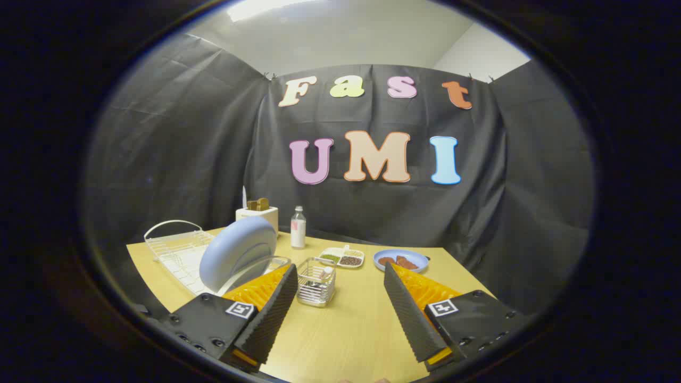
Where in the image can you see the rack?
[175,250]

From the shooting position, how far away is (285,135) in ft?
3.45

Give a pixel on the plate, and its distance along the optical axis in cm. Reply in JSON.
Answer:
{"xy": [238, 254], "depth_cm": 20.5}

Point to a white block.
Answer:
(257, 214)

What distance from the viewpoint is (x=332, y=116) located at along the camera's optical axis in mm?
978

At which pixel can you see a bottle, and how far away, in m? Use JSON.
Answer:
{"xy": [298, 228], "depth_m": 0.692}

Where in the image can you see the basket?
[316, 282]

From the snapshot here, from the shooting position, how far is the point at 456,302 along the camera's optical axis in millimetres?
61

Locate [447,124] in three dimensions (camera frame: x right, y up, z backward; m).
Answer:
(0.603, 0.502, -0.818)

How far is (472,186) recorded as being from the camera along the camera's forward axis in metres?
0.76

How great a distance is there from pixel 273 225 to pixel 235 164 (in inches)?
23.94

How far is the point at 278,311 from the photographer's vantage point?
0.264 ft

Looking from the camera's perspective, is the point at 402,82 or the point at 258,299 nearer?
the point at 258,299

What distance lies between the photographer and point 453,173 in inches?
32.36

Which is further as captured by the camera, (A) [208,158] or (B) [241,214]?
(A) [208,158]

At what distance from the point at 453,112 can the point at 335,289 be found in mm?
1189

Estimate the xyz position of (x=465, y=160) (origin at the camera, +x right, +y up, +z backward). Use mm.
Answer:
(672, 246, -795)

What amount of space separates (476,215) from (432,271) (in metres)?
0.55

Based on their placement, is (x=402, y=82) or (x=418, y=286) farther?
(x=402, y=82)

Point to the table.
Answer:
(351, 330)

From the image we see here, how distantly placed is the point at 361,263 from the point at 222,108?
1228mm

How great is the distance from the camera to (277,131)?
1.04 metres

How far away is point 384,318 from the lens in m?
0.27
